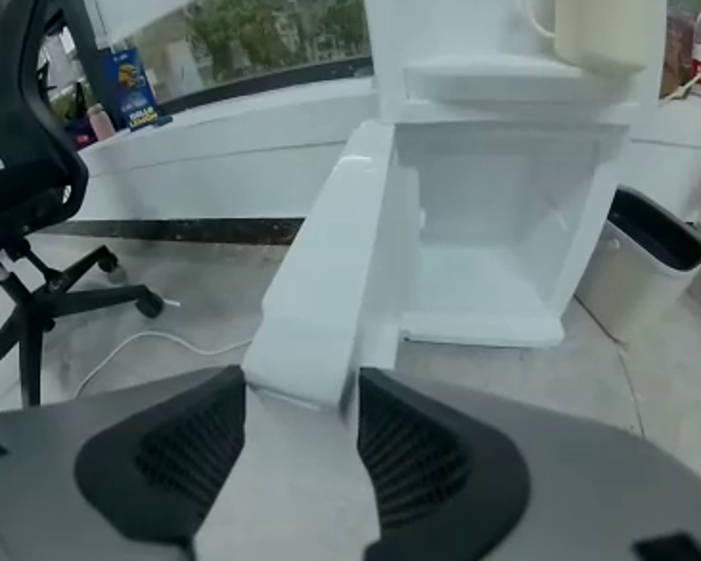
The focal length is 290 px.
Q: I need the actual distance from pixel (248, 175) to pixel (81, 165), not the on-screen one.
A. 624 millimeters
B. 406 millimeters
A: B.
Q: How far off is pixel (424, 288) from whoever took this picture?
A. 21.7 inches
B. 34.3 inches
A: A.
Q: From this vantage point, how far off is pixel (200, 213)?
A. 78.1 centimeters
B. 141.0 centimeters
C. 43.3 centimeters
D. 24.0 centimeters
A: A.
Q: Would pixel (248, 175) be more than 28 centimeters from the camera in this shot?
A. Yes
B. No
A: A.
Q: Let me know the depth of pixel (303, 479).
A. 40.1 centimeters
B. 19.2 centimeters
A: A.
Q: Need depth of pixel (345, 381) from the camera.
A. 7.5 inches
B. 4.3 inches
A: B.
